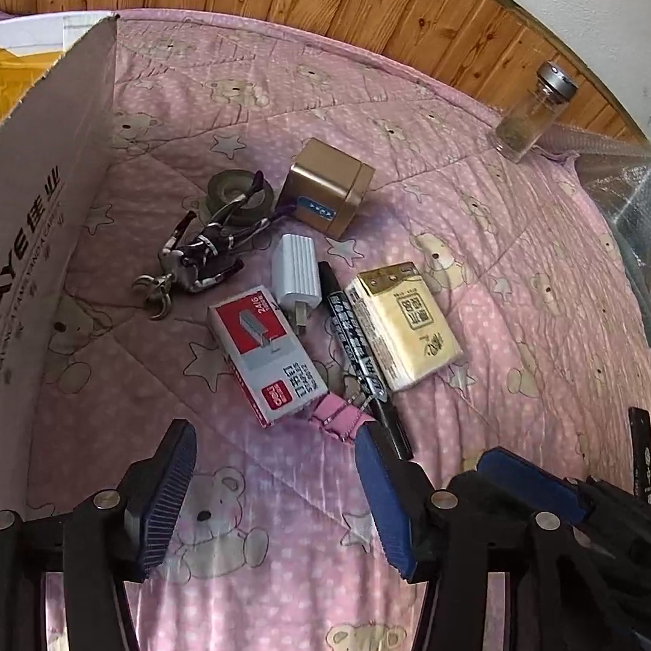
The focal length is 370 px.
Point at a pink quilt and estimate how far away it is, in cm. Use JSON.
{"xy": [276, 598], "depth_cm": 15.4}
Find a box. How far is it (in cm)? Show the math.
Location: (280, 381)
Opposite edges: (235, 296), (296, 411)
Size in pixels = √((296 - 235)² + (411 - 296)²) = 130 px
True size ≈ 7.0 cm
Distance from the camera = focal length × true size / size in pixels = 370 × 7.0 / 130 = 19.9 cm
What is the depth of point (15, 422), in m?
0.132
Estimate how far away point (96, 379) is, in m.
0.177
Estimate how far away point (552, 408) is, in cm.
25.8
